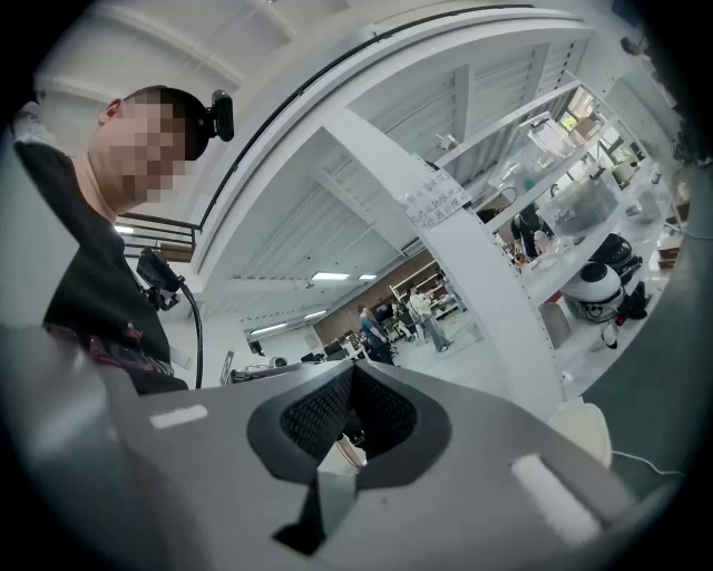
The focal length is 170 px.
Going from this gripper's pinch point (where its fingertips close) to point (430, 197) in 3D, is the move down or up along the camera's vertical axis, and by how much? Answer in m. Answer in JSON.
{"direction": "up", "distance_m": 0.416}

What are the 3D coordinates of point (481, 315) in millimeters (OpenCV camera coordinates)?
(512, 142, 593)

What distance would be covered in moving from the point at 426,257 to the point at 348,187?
103.36 inches

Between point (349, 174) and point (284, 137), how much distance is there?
3.044 ft

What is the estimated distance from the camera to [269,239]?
2.021 meters

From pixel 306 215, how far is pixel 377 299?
108.80 inches

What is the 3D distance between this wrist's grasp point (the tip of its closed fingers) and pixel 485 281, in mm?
716

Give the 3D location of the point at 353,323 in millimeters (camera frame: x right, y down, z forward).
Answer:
(-90, 1117, 4236)

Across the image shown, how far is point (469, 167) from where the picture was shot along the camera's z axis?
2.944 ft

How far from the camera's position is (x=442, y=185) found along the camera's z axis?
0.640 m

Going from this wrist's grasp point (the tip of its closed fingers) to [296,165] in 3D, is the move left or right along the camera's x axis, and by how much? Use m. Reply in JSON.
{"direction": "left", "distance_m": 0.499}

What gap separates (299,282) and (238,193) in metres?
2.200

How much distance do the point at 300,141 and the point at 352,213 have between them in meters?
1.496

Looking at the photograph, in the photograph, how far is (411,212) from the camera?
2.294ft

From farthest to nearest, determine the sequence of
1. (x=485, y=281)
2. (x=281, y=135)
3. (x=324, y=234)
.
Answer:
(x=324, y=234) → (x=281, y=135) → (x=485, y=281)

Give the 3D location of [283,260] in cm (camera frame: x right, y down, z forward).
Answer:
(-119.1, -32.5, 258.0)

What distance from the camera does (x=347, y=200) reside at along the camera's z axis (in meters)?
2.154

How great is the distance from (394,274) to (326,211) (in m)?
2.464

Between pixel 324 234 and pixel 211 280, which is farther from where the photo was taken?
pixel 324 234

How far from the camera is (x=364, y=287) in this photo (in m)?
4.148

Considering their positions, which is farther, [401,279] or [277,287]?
[401,279]

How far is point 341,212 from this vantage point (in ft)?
7.720

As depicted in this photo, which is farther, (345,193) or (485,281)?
(345,193)

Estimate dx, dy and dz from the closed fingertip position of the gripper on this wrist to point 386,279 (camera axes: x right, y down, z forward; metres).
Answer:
(0.725, -0.082, 4.039)

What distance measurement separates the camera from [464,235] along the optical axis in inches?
24.19

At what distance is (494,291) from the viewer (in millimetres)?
575

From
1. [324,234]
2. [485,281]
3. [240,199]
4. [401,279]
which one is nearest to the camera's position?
[485,281]
